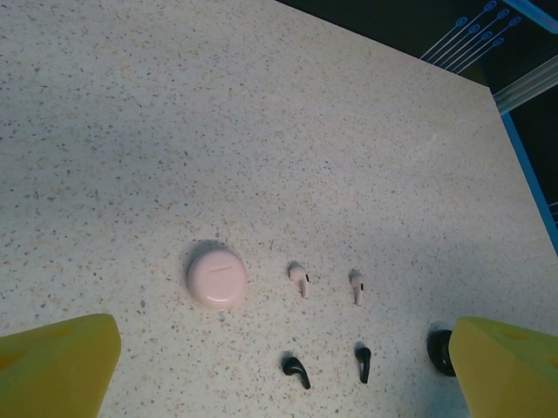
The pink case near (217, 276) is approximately 0.05 m in width.
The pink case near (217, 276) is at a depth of 0.28 m.
